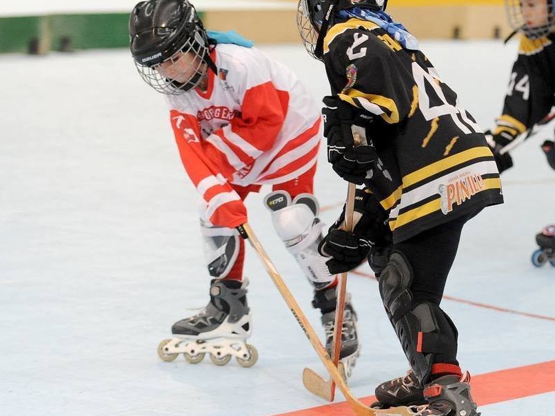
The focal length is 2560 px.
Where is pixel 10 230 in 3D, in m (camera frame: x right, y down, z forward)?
(-1.14, 0.10, 10.92)

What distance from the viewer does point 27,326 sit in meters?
8.37

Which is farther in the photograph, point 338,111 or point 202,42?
point 202,42

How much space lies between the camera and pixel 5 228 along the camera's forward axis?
10990 mm

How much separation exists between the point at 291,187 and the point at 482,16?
20.0m

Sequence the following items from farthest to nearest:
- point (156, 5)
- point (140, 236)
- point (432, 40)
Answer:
1. point (432, 40)
2. point (140, 236)
3. point (156, 5)

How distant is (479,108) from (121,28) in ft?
21.9

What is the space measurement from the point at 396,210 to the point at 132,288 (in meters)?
3.16

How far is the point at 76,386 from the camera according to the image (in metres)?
7.26

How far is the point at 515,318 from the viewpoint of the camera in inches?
351

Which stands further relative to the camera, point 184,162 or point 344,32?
point 184,162

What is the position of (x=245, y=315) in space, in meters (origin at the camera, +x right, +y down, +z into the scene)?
(-0.10, 0.34, 8.03)

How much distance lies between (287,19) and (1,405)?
18.2m

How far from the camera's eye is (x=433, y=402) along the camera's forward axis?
6.15m

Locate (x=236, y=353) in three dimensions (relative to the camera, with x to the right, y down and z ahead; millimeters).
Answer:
(-123, 442, 7773)

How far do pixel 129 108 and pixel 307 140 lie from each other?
9.98 meters

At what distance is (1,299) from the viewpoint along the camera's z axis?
8.96m

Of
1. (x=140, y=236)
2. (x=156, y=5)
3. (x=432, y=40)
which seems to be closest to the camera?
(x=156, y=5)

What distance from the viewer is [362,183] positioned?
20.9 ft

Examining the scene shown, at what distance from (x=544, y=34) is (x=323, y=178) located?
3.43m

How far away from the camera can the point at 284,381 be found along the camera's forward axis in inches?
296

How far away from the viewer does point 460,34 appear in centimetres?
2729
